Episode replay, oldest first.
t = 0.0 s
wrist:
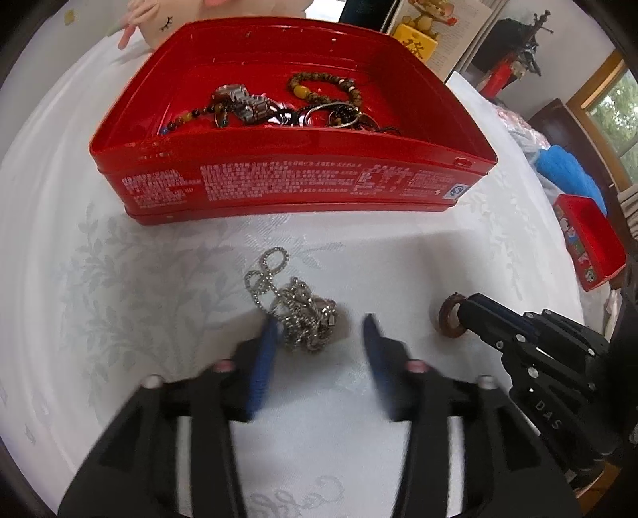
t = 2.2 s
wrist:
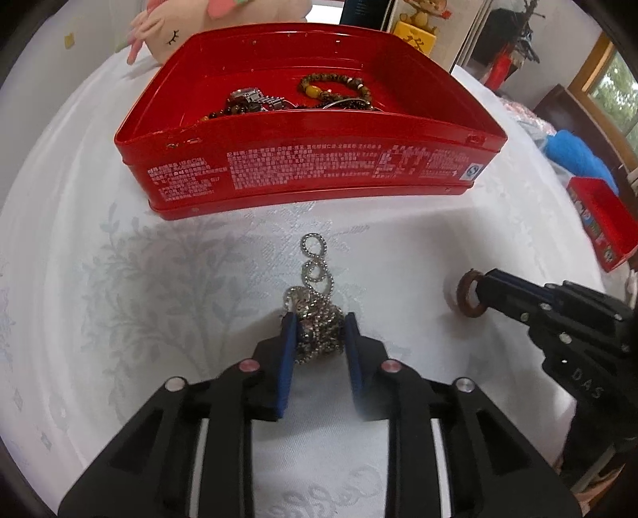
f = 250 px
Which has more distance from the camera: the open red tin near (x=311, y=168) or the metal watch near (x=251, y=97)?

the metal watch

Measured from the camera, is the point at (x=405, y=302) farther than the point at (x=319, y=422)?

yes

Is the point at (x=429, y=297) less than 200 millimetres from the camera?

yes

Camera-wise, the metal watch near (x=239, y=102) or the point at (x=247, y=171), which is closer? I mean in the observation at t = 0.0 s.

the point at (x=247, y=171)

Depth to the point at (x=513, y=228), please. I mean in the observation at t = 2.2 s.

175 millimetres

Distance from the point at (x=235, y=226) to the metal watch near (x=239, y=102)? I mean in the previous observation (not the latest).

109 millimetres

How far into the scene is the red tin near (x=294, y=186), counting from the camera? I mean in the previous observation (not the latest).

127 millimetres

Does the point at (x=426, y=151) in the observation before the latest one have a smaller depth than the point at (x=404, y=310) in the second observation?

yes

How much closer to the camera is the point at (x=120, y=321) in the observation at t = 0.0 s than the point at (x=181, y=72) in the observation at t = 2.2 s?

50 millimetres

